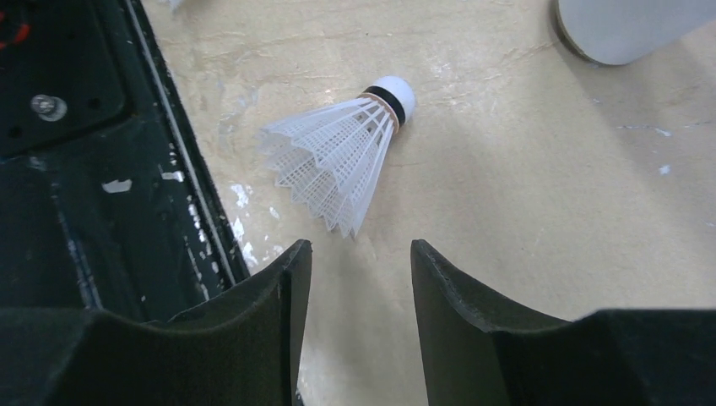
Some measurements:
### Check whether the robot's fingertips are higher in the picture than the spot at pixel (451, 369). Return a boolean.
true

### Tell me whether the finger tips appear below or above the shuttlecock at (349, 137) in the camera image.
below

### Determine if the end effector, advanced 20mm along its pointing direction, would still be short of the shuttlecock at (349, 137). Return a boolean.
true

